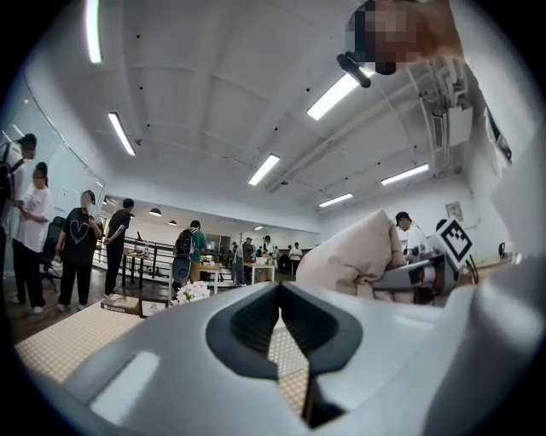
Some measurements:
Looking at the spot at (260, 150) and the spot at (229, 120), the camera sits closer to the spot at (229, 120).
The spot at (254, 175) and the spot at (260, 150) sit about 81 centimetres from each other.
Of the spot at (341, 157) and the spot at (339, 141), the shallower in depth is the spot at (339, 141).
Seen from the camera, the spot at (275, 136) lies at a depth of 255 centimetres.
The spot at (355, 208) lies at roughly 451 centimetres from the camera.
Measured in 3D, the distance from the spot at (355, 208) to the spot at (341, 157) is 253 centimetres.
